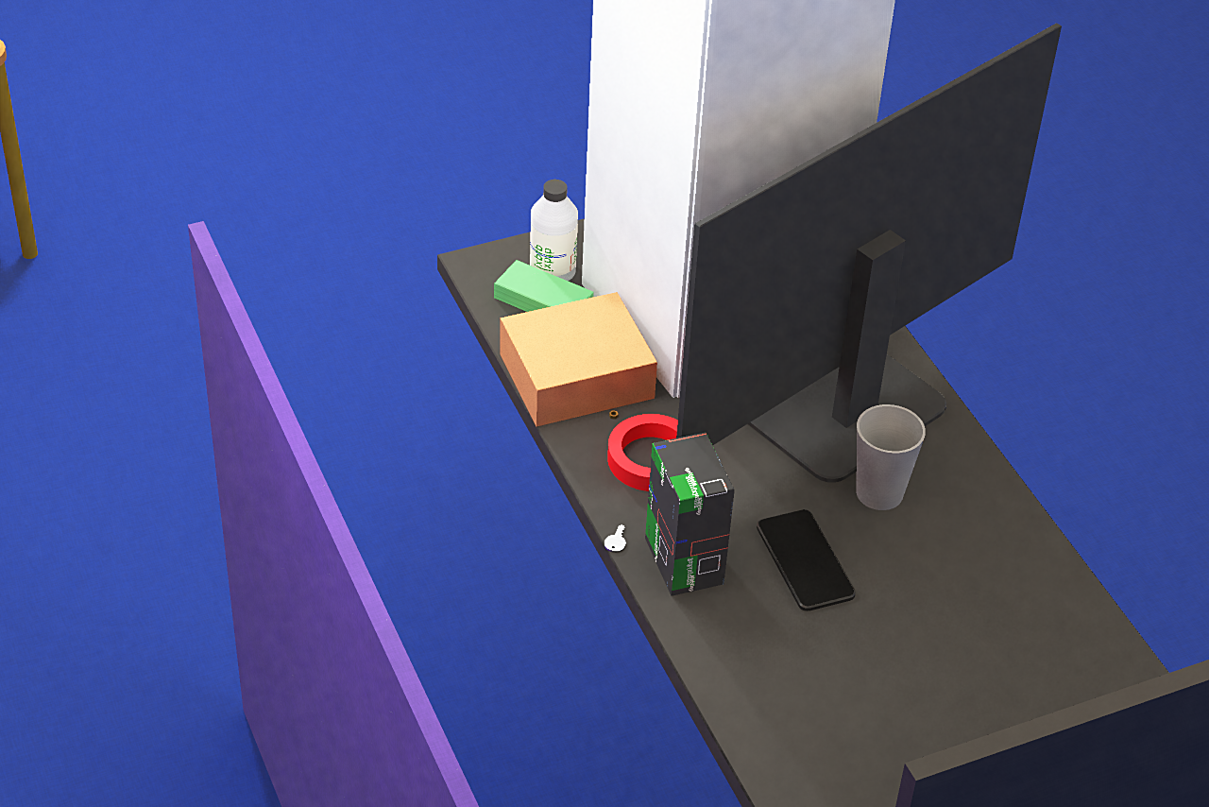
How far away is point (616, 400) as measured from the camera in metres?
2.83

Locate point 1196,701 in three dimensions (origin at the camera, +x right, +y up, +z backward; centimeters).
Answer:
(53.4, -26.9, -208.0)

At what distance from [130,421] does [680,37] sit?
173.7cm

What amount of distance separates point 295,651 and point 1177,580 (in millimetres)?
1588

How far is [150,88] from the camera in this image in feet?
15.16

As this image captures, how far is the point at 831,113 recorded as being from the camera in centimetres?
265.3

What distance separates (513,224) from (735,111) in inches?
71.60

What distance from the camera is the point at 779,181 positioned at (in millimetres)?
2447

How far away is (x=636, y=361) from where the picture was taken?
2.81 metres

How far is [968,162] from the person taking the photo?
2704 mm

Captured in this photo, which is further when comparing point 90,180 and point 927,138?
point 90,180

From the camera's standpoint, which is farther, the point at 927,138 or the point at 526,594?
the point at 526,594

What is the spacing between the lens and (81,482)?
3.84m

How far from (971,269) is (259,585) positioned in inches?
40.00

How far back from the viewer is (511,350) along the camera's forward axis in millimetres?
2836

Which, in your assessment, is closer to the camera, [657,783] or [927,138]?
[927,138]

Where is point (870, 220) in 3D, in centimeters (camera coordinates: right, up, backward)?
(30.3, 20.8, -262.3)

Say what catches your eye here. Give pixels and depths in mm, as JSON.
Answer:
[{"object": "cup", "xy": [886, 454], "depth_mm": 2647}, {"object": "block", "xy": [536, 288], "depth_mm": 2947}]
